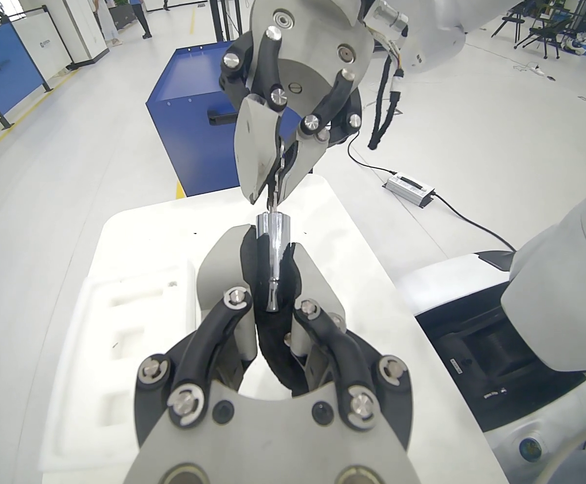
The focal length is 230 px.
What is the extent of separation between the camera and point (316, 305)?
0.290ft

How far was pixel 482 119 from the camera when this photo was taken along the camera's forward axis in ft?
7.256

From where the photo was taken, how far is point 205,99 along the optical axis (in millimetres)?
528

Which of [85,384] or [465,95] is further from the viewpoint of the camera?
[465,95]

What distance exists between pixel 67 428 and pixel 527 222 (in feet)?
6.818

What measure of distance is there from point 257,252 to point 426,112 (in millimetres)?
2849

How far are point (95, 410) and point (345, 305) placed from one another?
1.334ft

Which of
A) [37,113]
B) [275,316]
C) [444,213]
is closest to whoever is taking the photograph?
[275,316]

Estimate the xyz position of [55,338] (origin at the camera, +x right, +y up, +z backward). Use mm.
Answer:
(-1083, -437, -913)

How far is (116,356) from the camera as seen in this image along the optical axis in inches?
12.77

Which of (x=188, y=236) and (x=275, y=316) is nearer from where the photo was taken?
(x=275, y=316)

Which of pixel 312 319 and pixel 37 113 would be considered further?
pixel 37 113

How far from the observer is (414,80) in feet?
9.471

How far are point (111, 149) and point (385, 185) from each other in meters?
2.344

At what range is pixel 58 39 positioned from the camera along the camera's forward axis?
3.593 m

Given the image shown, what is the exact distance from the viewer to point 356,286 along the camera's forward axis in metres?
0.439

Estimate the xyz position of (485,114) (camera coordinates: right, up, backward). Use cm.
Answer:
(187.0, 123.1, -227.8)

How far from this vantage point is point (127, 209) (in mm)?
1460

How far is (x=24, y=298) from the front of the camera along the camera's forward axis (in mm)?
1034

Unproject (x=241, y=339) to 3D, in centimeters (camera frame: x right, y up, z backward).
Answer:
(-1.9, -3.7, -8.5)

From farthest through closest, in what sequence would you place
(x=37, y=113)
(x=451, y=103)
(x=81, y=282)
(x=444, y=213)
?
(x=37, y=113), (x=451, y=103), (x=444, y=213), (x=81, y=282)

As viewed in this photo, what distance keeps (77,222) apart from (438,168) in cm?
252.4
